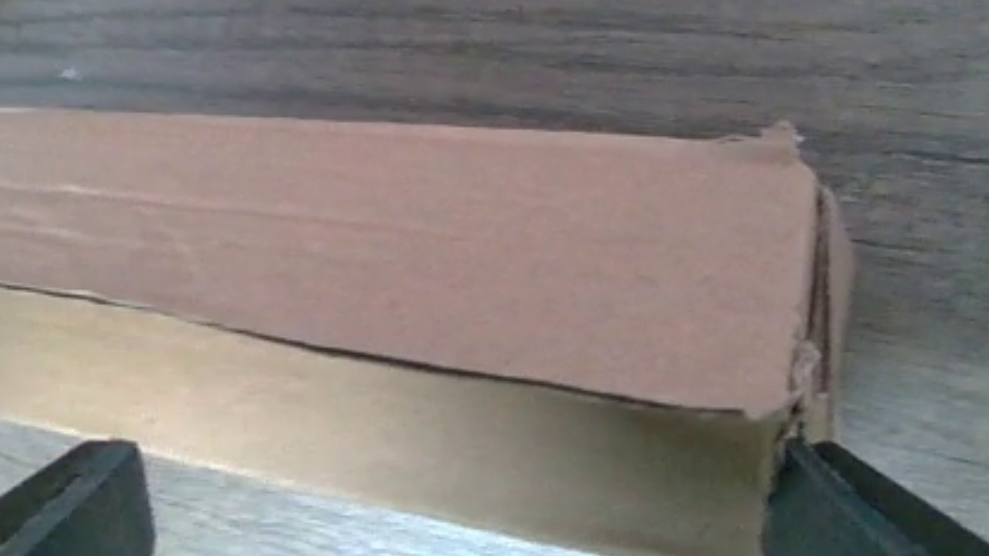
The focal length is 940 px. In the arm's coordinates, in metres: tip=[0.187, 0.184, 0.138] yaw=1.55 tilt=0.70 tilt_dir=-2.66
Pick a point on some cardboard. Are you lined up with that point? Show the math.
Cardboard: pixel (561, 339)
Going straight down, the gripper lands at: (543, 458)
Gap right in the picture ≈ 0.008 m
Gap up in the picture ≈ 0.015 m
Picture right, in the arm's axes = (cos(yaw), sin(yaw)) = (cos(1.55), sin(1.55)) = (0.021, 1.000)
Picture up, in the arm's axes = (-sin(yaw), cos(yaw)) = (-1.000, 0.021)
Move = gap right * picture right + gap up * picture up = 0.008 * (0.021, 1.000) + 0.015 * (-1.000, 0.021) = (-0.015, 0.008) m
Target = tip + move = (0.187, 0.184) + (-0.015, 0.008) = (0.172, 0.192) m
Distance to move = sqrt((-0.015)^2 + 0.008^2) = 0.017 m
Lined up (within 0.02 m)? 0.017 < 0.02, so yes
